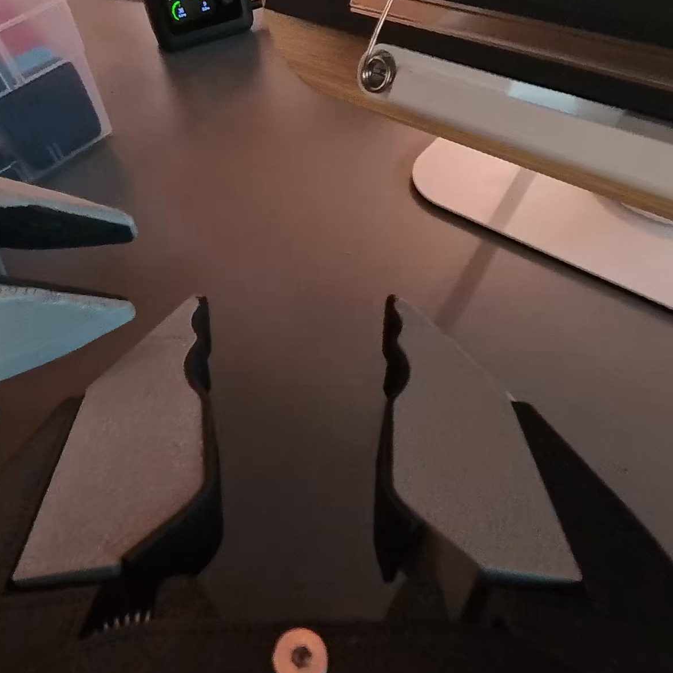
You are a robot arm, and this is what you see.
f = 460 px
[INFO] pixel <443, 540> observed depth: 3 inches
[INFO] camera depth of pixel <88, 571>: 2 inches
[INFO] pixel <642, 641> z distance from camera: 2 inches
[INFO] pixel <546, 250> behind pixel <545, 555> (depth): 6 inches
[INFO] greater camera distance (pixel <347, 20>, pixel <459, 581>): Pixel <347, 20>
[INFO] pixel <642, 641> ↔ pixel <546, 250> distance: 7 inches
